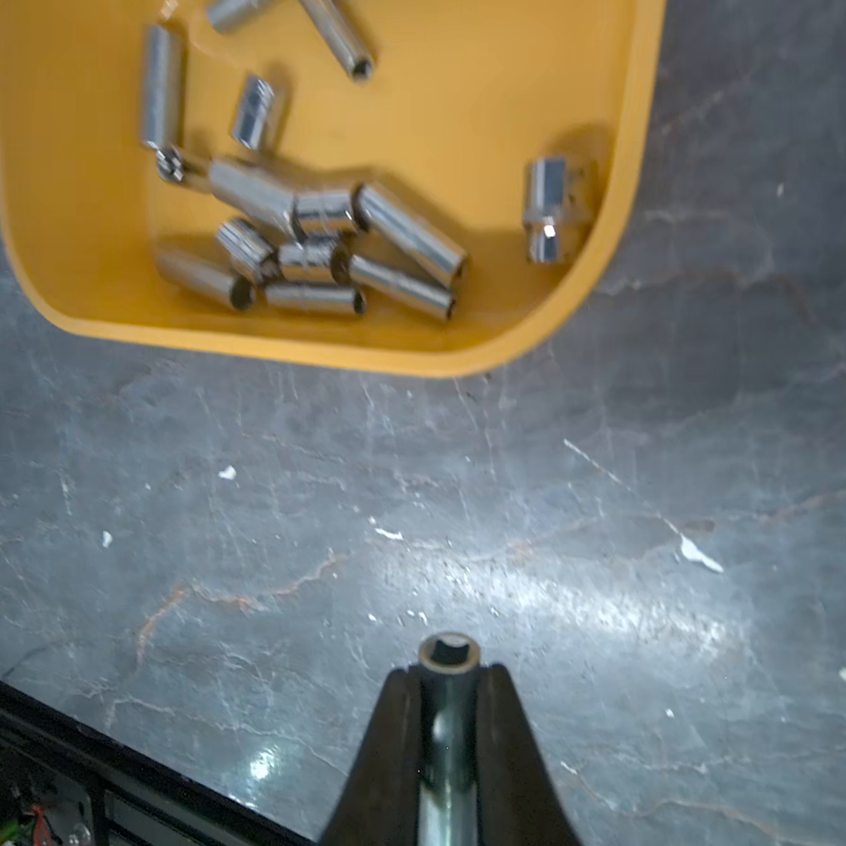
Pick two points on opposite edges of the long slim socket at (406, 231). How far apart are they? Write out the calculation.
Actual size ≈ 5.0 cm
Opposite edges: (357, 195), (463, 272)
Size in pixels = sqrt((463 - 357)^2 + (272 - 195)^2) = 131 px
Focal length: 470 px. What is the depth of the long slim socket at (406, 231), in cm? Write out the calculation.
Distance from the camera = focal length * actual size / size in pixels = 470 * 5.0 / 131 = 17.9 cm
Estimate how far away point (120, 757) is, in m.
0.33
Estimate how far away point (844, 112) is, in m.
0.14
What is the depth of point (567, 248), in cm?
15.4
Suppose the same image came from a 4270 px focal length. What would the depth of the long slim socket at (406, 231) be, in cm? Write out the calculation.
Distance from the camera = focal length * actual size / size in pixels = 4270 * 5.0 / 131 = 163.0 cm
